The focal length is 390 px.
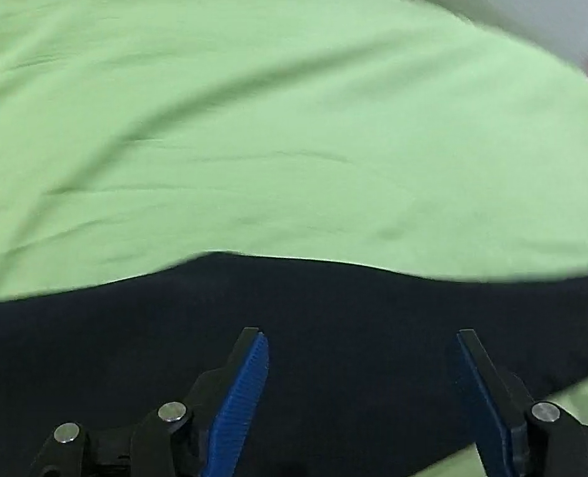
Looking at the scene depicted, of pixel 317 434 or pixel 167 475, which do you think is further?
pixel 317 434

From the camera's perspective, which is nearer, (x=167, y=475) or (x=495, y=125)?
(x=167, y=475)

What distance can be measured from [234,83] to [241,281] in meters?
0.166

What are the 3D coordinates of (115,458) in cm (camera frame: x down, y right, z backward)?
(4.8, -4.2, -6.9)

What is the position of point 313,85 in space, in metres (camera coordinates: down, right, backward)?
(-0.138, 0.015, -0.334)

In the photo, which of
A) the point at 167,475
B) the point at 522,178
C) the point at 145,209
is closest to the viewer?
the point at 167,475

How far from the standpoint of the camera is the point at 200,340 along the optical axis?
208 mm

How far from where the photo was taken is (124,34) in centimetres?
27.1

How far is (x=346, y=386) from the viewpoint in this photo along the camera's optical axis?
22.3 cm

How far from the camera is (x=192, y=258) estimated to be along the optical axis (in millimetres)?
232

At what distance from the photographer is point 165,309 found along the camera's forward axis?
0.210 meters

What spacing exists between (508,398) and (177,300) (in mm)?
183

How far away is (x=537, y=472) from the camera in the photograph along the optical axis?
2.05 inches

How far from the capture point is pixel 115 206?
23.0 centimetres

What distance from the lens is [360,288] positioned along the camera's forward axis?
25.7 centimetres

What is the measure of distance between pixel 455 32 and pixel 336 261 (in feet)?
1.408

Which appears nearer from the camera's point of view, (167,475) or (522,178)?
(167,475)

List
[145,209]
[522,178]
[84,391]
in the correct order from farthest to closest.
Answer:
[522,178] → [145,209] → [84,391]

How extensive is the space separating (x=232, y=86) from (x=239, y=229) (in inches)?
4.94

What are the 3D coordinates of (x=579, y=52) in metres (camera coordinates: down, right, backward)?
(-0.500, 0.729, -0.727)

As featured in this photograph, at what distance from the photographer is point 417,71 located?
0.403 metres

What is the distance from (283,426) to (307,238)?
0.413 feet

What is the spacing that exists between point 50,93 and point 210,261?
18.1cm
